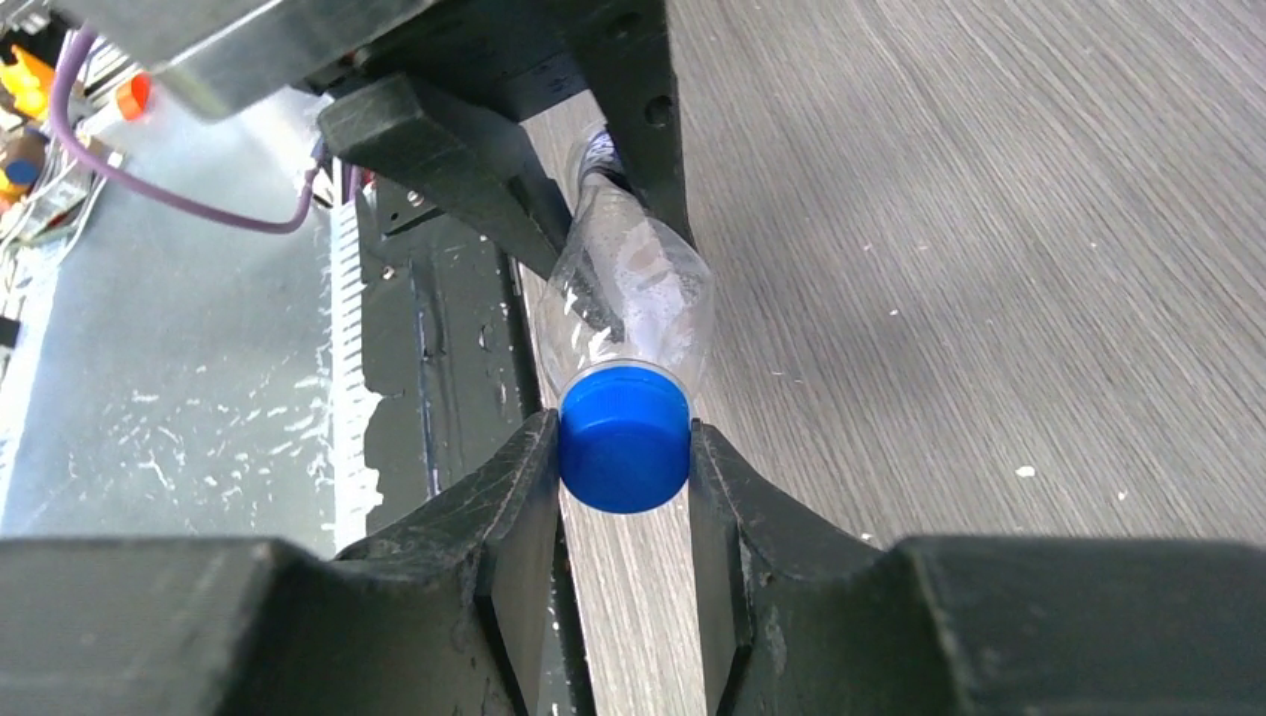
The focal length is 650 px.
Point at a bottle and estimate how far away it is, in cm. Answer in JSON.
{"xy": [621, 316], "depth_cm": 16.0}
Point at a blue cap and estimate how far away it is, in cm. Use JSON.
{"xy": [626, 410], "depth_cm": 13.5}
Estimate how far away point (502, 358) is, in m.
0.352
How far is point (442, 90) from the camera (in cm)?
14.3
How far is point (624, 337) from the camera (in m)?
0.157
